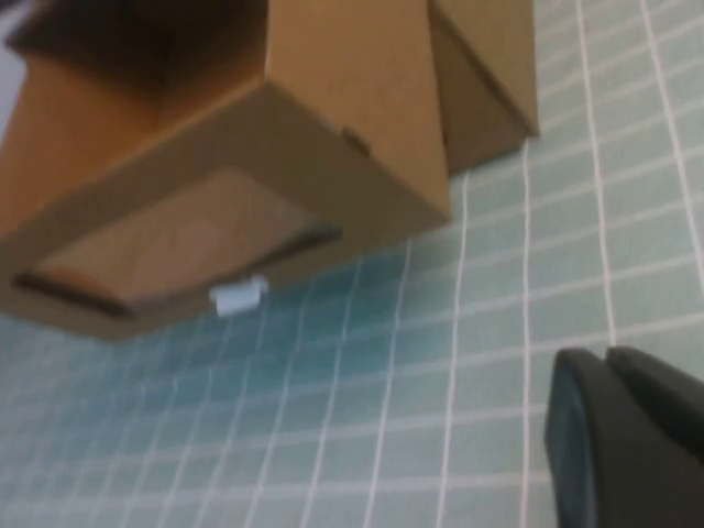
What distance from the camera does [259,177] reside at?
0.274 meters

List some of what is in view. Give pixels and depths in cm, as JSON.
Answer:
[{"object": "shoe box", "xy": [330, 121], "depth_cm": 24.4}]

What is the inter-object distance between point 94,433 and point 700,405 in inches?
22.53

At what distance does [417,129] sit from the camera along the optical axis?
0.302 metres

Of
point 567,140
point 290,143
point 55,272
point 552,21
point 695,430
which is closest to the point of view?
point 695,430

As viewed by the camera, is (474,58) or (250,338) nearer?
(474,58)

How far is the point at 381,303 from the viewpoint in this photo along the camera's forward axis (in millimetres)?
446

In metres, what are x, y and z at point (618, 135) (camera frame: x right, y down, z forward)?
(0.164, -0.081, 0.400)

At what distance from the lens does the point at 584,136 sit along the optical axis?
41.8 centimetres

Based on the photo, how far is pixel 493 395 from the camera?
34.9 cm

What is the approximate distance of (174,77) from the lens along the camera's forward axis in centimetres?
53.1

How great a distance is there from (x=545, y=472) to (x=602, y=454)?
0.268 meters

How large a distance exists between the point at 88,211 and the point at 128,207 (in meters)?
0.020

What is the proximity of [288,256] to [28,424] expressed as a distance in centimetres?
46.6

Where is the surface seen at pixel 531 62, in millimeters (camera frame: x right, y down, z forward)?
(135, -151, 480)

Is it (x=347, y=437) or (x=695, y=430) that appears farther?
(x=347, y=437)

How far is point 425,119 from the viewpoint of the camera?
312mm

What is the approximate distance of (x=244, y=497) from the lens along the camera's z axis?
420mm
